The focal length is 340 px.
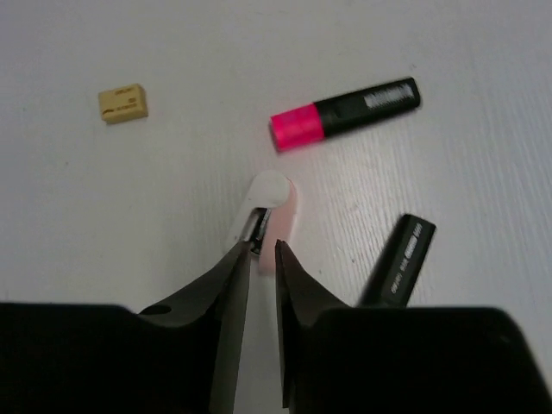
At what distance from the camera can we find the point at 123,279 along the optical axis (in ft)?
0.817

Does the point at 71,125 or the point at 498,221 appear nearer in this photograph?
the point at 498,221

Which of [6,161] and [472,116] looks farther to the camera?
[6,161]

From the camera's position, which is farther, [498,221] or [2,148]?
[2,148]

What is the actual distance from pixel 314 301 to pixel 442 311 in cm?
5.1

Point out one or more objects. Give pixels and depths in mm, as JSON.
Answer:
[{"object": "pink-white eraser", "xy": [269, 208], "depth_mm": 221}]

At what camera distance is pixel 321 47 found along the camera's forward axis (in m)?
0.255

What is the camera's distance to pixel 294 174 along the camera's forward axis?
24.6 cm

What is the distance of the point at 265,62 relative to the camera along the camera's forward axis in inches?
10.12

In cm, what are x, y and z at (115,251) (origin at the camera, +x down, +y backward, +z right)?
(2.9, -25.2, -12.1)

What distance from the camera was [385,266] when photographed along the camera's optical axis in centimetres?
22.4

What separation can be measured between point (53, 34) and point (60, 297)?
21.3cm

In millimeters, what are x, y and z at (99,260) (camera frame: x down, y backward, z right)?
(36, -252, -133)

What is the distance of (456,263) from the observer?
231 mm

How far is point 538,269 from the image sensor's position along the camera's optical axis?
0.740 feet

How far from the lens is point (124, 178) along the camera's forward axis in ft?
0.844

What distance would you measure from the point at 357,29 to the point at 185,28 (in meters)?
0.134

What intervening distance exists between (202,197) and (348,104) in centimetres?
12.3
